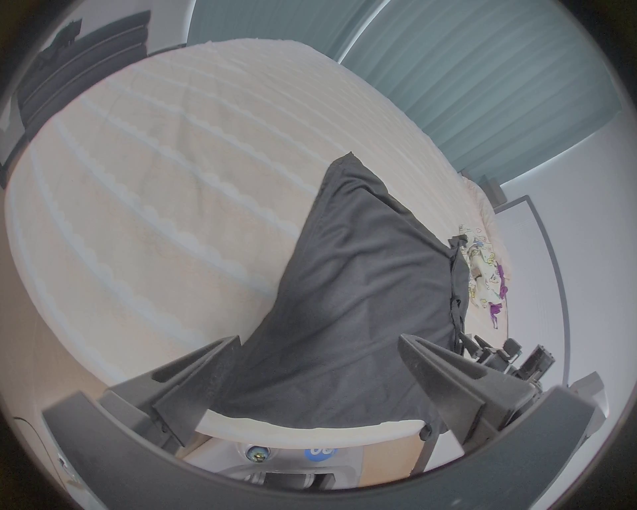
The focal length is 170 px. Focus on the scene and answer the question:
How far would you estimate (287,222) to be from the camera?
0.209 meters

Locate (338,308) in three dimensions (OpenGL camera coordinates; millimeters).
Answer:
(24, -62, -196)

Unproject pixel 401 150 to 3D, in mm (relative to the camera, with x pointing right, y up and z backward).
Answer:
(282, 348, -488)

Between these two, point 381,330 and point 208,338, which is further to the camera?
point 381,330

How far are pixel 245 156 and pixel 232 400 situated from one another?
0.286 meters

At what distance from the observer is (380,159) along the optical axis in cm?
38.3

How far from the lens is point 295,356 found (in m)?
0.156

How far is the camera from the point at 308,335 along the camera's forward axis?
17.0 cm

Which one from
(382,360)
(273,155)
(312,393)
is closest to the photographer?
(312,393)

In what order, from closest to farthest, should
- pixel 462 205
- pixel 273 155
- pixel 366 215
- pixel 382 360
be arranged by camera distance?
pixel 382 360, pixel 273 155, pixel 366 215, pixel 462 205

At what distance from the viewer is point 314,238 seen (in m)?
0.212

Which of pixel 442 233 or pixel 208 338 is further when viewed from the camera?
pixel 442 233

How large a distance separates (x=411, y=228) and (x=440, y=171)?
63.9 cm

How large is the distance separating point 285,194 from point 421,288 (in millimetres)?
296

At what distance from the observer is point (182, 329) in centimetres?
12.4

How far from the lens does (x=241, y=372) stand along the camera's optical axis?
131mm

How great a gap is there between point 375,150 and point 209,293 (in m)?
0.464

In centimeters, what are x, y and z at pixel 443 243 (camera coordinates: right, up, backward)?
(33.0, 2.9, -39.1)

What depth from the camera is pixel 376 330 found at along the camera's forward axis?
0.709 ft

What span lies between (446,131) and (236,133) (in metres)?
1.640

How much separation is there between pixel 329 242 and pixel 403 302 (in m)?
0.166

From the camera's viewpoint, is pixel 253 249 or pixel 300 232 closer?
pixel 253 249

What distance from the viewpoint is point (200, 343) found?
12.8 centimetres
